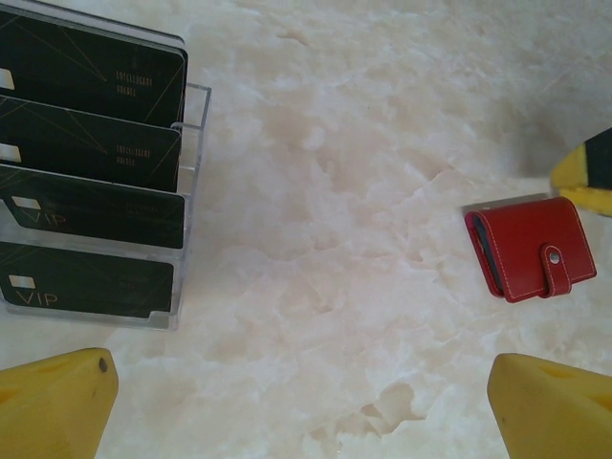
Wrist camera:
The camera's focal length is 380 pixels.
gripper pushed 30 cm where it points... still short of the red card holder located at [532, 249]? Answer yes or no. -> no
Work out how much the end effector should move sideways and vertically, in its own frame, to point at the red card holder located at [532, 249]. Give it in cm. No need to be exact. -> right by 19 cm, then down by 7 cm
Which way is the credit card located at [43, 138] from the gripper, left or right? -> left
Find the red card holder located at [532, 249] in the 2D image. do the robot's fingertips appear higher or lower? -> lower
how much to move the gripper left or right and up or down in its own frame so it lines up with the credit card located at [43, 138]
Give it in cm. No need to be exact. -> left by 11 cm, then up by 4 cm
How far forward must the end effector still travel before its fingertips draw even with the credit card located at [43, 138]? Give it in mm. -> 96 mm
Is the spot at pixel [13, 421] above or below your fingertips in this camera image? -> below
